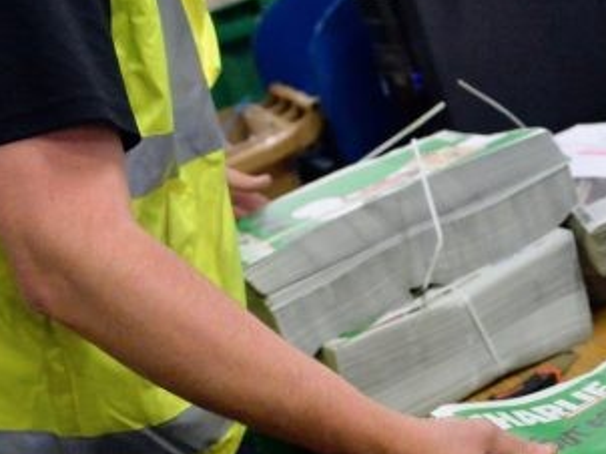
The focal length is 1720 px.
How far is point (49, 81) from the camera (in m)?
1.076
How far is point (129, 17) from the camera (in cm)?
118.8
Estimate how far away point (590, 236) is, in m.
1.593
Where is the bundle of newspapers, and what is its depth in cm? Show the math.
Pixel: (426, 266)
Endpoints: (249, 290), (570, 246)
Size in the image = √((570 − 249)² + (290 − 246)²) = 324 px
True size ≈ 29.0 cm
Depth = focal length × true size ÷ size in the image = 1720 × 29.0 ÷ 324 = 154.0 cm
